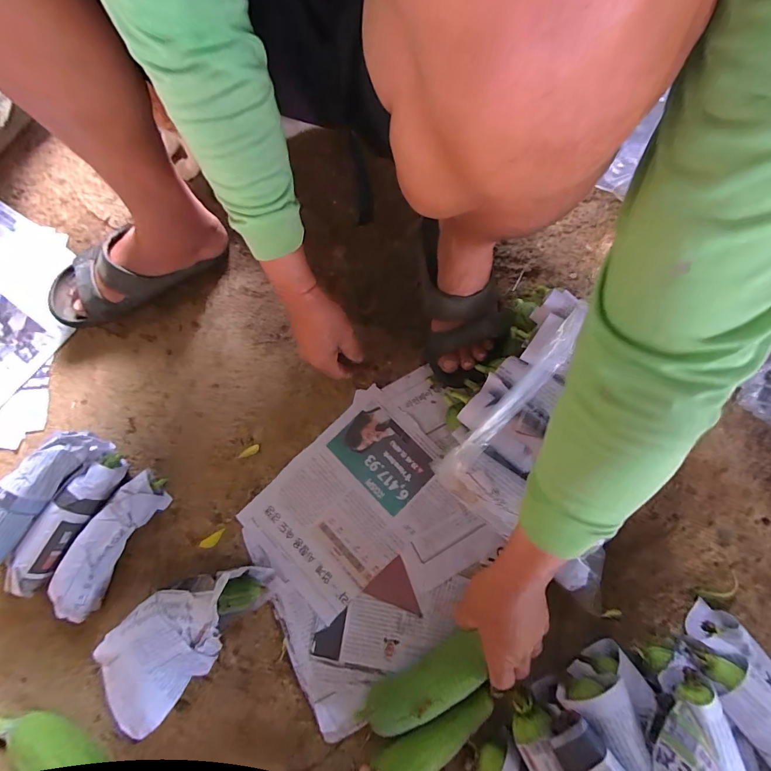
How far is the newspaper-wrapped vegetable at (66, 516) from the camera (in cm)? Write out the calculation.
Opposite edges: (116, 451), (9, 593)
Real span ≈ 23.6 cm
Apparent span = √((116 - 9)² + (593 - 451)²) = 178 px
Focal length ≈ 380 px
Distance from the camera = focal length × real span / apparent span = 380 × 23.6 / 178 = 50.4 cm
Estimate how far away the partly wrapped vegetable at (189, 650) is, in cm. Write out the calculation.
Opposite edges: (269, 568), (119, 731)
Real span ≈ 27.9 cm
Apparent span = √((269 - 119)² + (731 - 568)²) = 222 px
Distance from the camera = focal length × real span / apparent span = 380 × 27.9 / 222 = 47.8 cm
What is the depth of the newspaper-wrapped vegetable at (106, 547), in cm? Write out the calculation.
Opposite edges: (153, 476), (56, 617)
Real span ≈ 22.8 cm
Apparent span = √((153 - 56)² + (617 - 476)²) = 171 px
Distance from the camera = focal length × real span / apparent span = 380 × 22.8 / 171 = 50.7 cm
